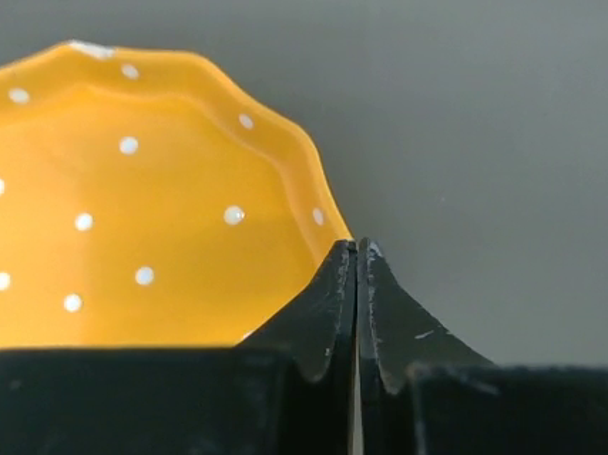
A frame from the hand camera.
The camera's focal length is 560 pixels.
the surface at x=368, y=178 distance to camera (inches) ... 9
the surface at x=308, y=101 distance to camera (inches) ... 9
the surface at x=472, y=320 distance to camera (inches) ... 8
the surface at x=321, y=4 distance to camera (inches) ... 9
the surface at x=184, y=228 distance to camera (inches) ... 9
the surface at x=295, y=127 distance to camera (inches) ... 8
